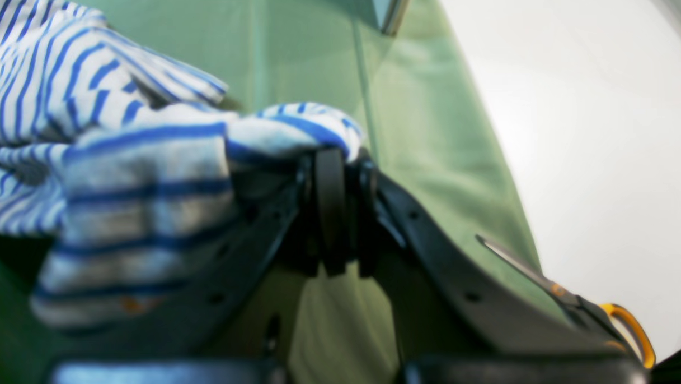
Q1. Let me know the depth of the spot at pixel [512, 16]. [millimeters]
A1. 533 millimeters or so.

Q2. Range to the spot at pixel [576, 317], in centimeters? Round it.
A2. Estimated at 29 centimeters.

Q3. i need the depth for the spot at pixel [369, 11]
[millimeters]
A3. Its depth is about 463 millimeters.

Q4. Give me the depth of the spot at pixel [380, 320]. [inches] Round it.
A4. Roughly 11 inches from the viewpoint.

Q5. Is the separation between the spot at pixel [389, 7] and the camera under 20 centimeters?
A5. No

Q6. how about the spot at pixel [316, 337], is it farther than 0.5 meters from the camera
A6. No

